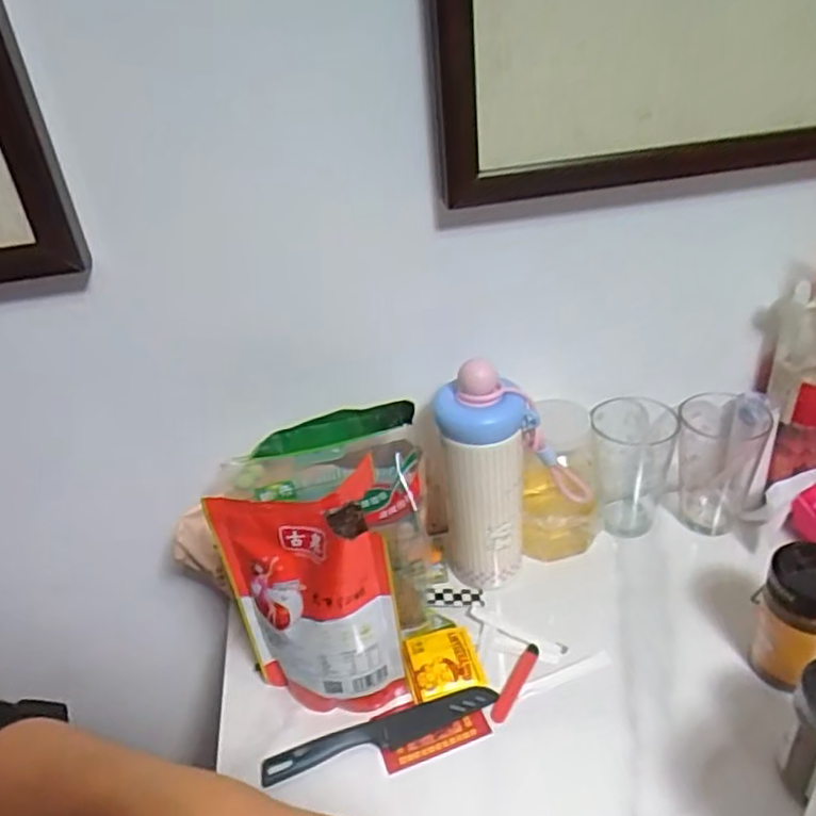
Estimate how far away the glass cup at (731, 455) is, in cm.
72.2
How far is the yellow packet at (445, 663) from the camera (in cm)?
61.8
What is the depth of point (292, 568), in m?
0.52
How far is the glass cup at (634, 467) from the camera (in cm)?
73.5
